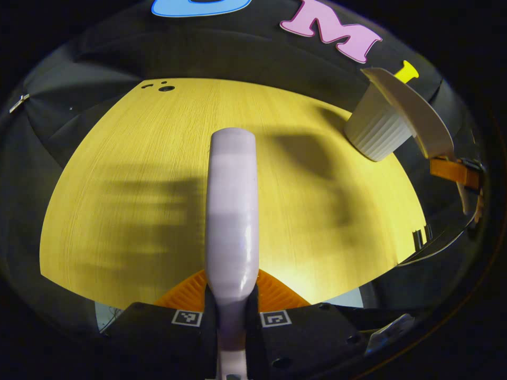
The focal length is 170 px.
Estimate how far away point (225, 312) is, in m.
0.088
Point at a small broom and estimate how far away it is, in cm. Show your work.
Position in the image: (232, 211)
Edges: (205, 253), (259, 253)
Span in the image = 259 - 205 = 54 px
Physical span ≈ 3.5 cm
Distance = focal length * physical span / span in the image = 170 * 3.5 / 54 = 11.0 cm
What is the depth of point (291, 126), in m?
0.363
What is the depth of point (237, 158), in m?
0.124
